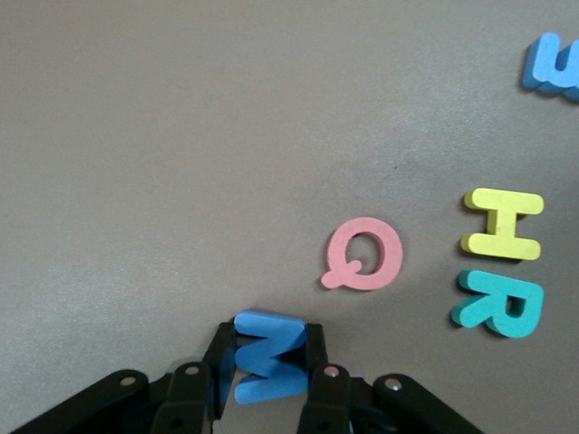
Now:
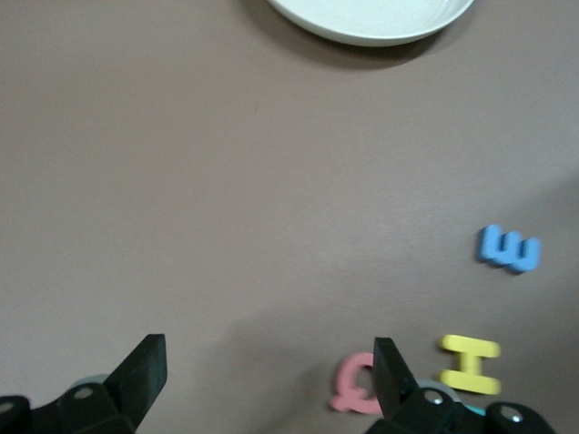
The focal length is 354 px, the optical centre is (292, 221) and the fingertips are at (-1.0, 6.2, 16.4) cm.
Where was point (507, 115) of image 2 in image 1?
out of view
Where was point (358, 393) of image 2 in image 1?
[353, 266]
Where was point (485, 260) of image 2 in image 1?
[535, 87]
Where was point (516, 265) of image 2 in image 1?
[578, 89]
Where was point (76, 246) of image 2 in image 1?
out of view
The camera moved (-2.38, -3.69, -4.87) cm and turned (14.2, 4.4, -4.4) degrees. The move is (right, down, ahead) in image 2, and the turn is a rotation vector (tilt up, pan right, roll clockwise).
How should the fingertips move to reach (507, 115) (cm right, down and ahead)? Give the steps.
In image 1: out of view, so can't triangulate
Depth ≈ 27.1 cm
Right of the camera ≈ 16.7 cm
Down from the camera ≈ -8.3 cm
From the fingertips = (right, down, depth) - fingertips = (16.7, -8.3, 27.1) - (-1.0, 6.2, 16.4) = (17.7, -14.5, 10.7) cm
Would closing now pinch that exact spot? no
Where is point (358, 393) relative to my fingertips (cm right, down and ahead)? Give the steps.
In image 1: (353, 266)
Lens distortion: small
Corrected for the turn = (353, 266) rotated by (-14.2, -4.4, 4.4) degrees = (321, 363)
Parallax in x = 321 - 358 = -37 px
Pixels from centre = 321 - 292 = 29 px
Depth = (focal length × move right - pixels from centre × move ahead) / parallax = (354 × (-2.38) - 29 × (-4.87)) / (-37) = (-842.52 - (-141.23)) / (-37) = -701.29 / (-37) = 19.0 cm
Right of the camera = (x - centre x) × depth / focal length = (358 - 292) × 19.0 / 354 = 3.5 cm
Down from the camera = (y - centre y) × depth / focal length = (393 - 221) × 19.0 / 354 = 9.2 cm
From the fingertips = (right, down, depth) - fingertips = (3.5, 9.2, 19.0) - (-1.0, 6.2, 16.4) = (4.5, 3.0, 2.6) cm
Would closing now pinch that exact spot? no
